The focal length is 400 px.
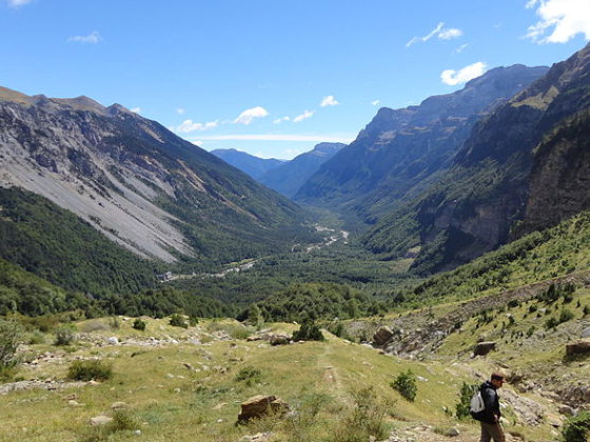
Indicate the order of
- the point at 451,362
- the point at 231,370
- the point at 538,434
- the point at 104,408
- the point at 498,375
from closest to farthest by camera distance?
the point at 498,375 < the point at 538,434 < the point at 104,408 < the point at 231,370 < the point at 451,362

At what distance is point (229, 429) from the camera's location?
58.0 ft

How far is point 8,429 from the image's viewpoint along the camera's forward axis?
66.5ft

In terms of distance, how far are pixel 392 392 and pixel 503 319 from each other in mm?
26566

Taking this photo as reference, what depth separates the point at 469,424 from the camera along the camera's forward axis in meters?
18.3

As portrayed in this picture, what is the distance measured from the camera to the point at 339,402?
19811mm

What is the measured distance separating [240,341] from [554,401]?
98.8 ft

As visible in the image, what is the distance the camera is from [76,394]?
26260 mm

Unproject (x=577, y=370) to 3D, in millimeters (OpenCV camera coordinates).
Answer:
(18420, 9746, 25765)

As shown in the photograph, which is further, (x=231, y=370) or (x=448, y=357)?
(x=448, y=357)

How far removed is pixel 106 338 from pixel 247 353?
53.5 feet

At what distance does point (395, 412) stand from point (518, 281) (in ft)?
173

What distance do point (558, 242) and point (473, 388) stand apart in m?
64.9

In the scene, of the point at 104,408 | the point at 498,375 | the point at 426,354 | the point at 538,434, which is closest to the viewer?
the point at 498,375

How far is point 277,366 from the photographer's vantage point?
92.3 ft

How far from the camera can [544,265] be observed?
65722 millimetres

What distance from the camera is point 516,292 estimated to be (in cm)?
5174

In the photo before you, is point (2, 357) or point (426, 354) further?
point (426, 354)

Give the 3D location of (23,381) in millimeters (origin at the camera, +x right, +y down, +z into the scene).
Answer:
(-17961, 10647, 28560)

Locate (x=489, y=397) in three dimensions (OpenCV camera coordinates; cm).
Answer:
(586, 529, 1210)

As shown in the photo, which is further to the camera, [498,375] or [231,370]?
[231,370]

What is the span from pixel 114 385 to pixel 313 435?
17.8m

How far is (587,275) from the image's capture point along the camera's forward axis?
45.8m
